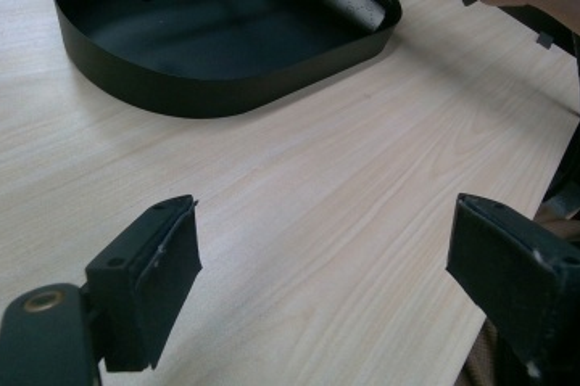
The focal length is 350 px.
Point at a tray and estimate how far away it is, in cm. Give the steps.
Position in the image: (190, 58)
Endpoints: (71, 58), (368, 58)
Apparent size = 368 − 71 = 297 px
True size ≈ 22.1 cm
Depth = focal length × true size / apparent size = 350 × 22.1 / 297 = 26.0 cm
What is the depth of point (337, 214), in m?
0.201
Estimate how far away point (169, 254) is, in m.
0.080
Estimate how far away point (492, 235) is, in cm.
7.9
